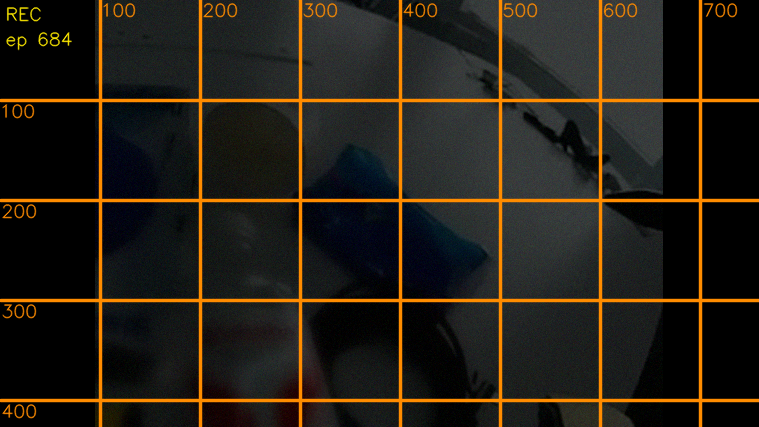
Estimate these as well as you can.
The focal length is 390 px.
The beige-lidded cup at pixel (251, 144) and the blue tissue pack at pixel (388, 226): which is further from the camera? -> the blue tissue pack
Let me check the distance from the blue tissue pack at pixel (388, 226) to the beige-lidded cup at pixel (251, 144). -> about 110mm
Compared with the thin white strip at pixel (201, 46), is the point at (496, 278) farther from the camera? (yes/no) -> no
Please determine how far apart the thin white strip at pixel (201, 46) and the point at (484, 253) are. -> about 399mm
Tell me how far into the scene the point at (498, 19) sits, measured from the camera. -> about 2348mm
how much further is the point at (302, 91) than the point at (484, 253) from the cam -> about 159mm
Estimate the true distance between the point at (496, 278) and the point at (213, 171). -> about 253mm
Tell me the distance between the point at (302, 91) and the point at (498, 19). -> about 2458mm
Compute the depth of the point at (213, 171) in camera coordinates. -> about 253mm
